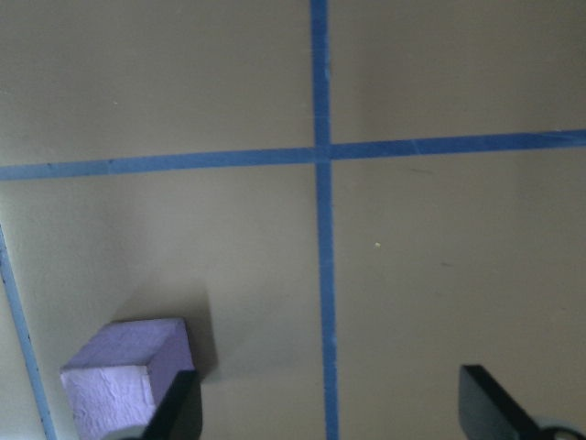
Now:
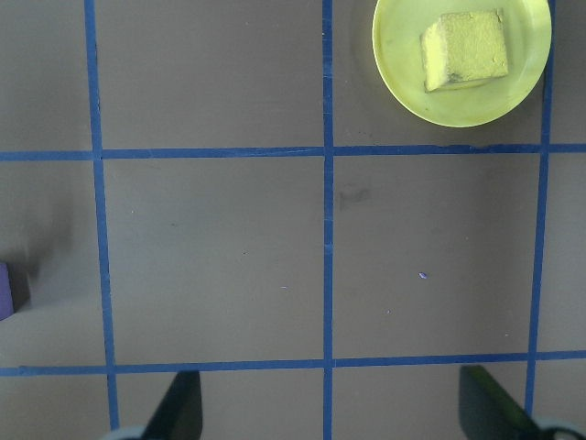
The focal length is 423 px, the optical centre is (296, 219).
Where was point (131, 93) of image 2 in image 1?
[385, 41]
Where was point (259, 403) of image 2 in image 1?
out of view
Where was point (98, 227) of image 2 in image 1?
[321, 269]
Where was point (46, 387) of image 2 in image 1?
out of view
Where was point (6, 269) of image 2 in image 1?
[185, 326]
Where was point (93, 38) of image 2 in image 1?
out of view
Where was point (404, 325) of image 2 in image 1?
out of view
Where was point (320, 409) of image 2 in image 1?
out of view
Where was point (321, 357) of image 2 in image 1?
out of view
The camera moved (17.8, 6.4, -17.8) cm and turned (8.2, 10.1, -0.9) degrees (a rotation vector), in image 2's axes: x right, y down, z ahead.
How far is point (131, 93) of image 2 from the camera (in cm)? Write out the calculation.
Same point in image 1: (385, 41)
Lens distortion: small
Corrected for the turn = (385, 41) rotated by (-8.2, -10.1, 0.9) degrees = (309, 112)
Disparity in x = 309 - 131 = 178 px
Pixels from centre = 309 - 296 = 13 px
Depth = (focal length × move right - pixels from centre × move ahead) / disparity = (423 × 17.8 - 13 × (-17.8)) / 178 = (7529.4 - (-231.4)) / 178 = 7760.8 / 178 = 43.6 cm
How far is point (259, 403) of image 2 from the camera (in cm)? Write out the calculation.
Same point in image 1: out of view, so can't triangulate
Depth ≈ 48.6 cm
